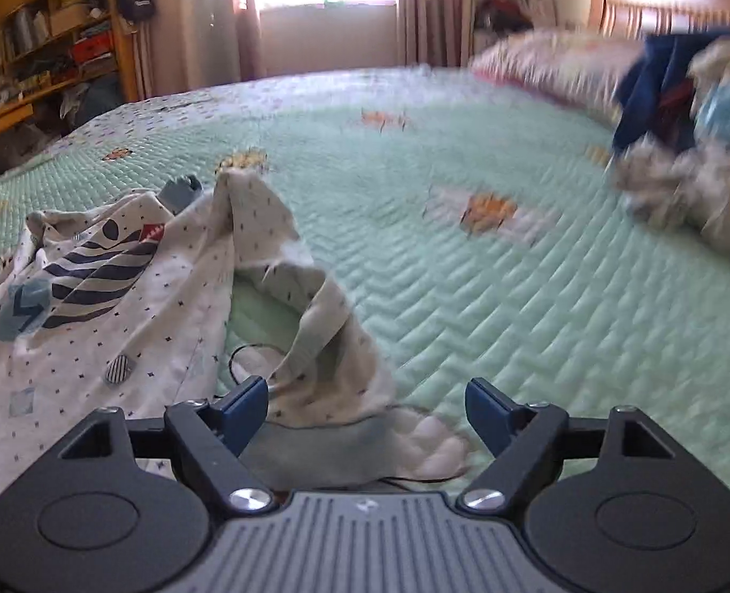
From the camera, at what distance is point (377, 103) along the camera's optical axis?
34.17 inches

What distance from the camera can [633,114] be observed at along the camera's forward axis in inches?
20.16

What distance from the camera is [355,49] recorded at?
6.917 feet

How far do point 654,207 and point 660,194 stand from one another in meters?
0.02

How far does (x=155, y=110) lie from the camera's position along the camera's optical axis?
1.16m

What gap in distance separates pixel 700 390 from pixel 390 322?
0.734 feet

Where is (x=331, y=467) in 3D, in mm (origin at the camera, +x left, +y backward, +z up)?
(16, -182, -83)

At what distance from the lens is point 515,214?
1.276 feet

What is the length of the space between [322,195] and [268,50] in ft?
7.17

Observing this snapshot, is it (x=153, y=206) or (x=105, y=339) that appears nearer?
(x=105, y=339)

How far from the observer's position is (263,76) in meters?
2.08

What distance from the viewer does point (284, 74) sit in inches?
84.28

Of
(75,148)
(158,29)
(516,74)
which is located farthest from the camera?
(158,29)

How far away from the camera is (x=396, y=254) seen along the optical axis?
0.33 meters

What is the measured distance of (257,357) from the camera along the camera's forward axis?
0.784ft

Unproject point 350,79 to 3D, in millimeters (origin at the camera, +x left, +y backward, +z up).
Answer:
(52, -1244, 750)

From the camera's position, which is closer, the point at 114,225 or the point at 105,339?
the point at 105,339

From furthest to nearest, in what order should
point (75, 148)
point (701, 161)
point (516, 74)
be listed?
point (516, 74) > point (75, 148) > point (701, 161)

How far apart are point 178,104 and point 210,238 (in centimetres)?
119.2

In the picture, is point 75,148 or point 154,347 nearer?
point 154,347

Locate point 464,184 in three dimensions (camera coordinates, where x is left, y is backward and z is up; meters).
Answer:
(-0.118, -0.451, 0.133)

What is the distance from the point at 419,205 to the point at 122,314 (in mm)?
303

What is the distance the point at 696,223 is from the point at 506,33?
2063 millimetres
